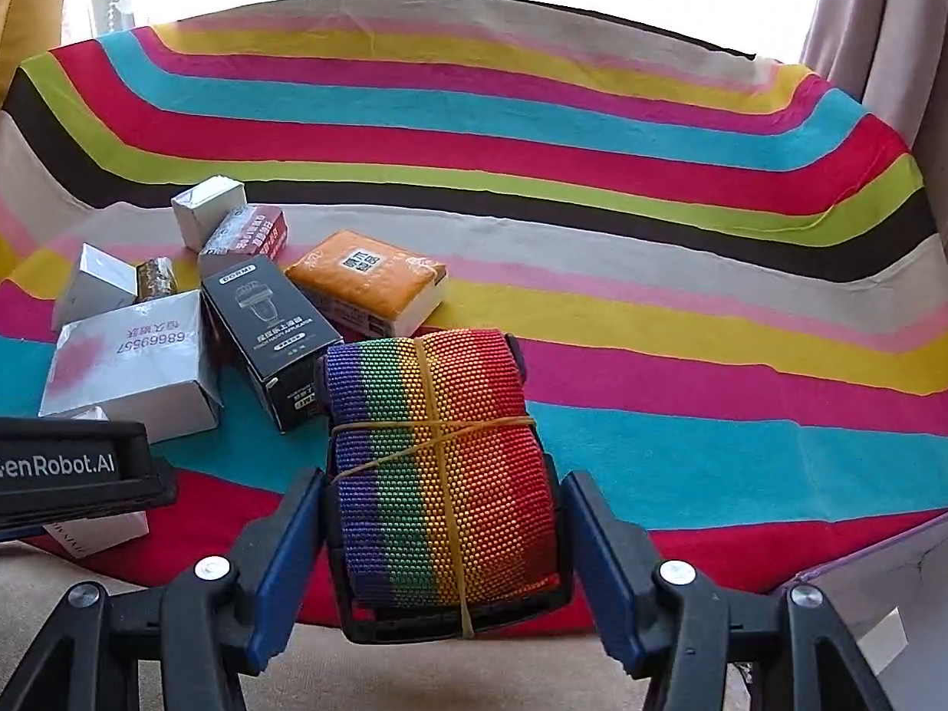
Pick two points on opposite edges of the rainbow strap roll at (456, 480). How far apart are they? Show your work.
True size ≈ 4.9 cm
Edge pixels: (336, 500), (545, 467)
Size in the image = √((545 − 336)² + (500 − 467)²) = 212 px
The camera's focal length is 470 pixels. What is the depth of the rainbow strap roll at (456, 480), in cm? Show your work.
Depth = focal length × true size ÷ size in the image = 470 × 4.9 ÷ 212 = 10.9 cm
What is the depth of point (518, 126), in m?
0.438
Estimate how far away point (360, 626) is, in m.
0.095
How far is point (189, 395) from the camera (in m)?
0.179
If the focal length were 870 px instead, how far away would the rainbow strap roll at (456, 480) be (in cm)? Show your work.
Depth = focal length × true size ÷ size in the image = 870 × 4.9 ÷ 212 = 20.1 cm
